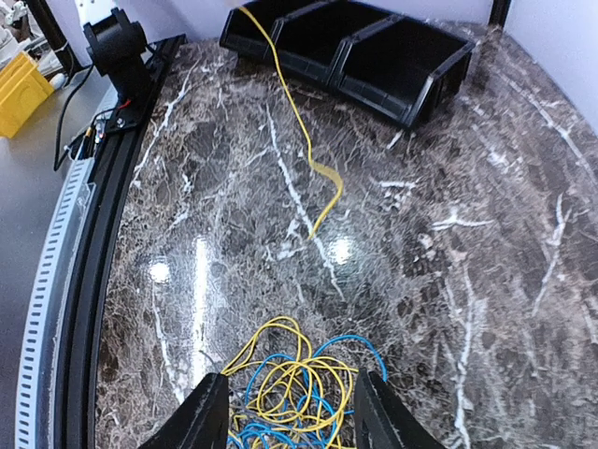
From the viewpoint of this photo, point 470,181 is 31.7 centimetres away.
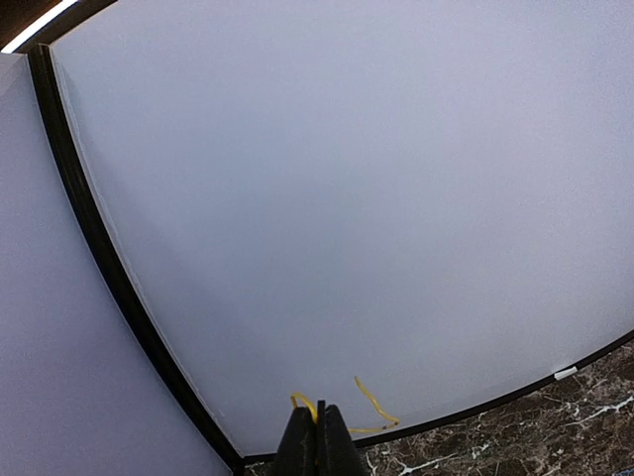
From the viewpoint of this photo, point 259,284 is 53.4 centimetres away.
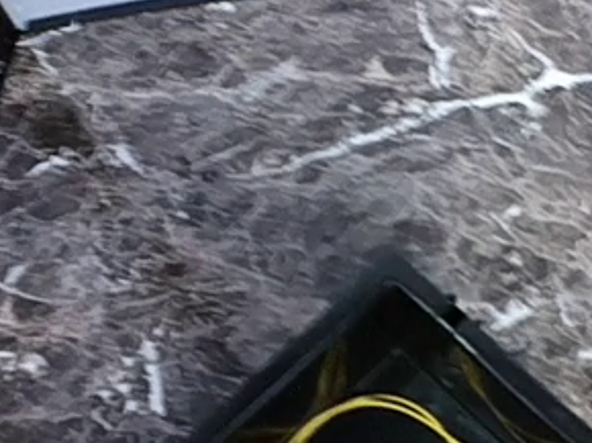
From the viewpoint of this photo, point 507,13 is 41.0 centimetres away.
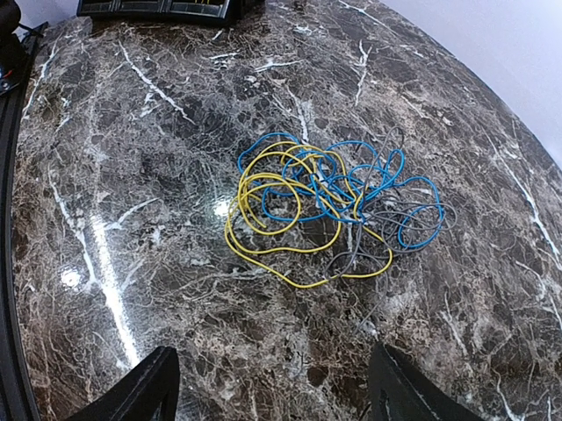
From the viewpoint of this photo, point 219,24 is 40.2 centimetres away.
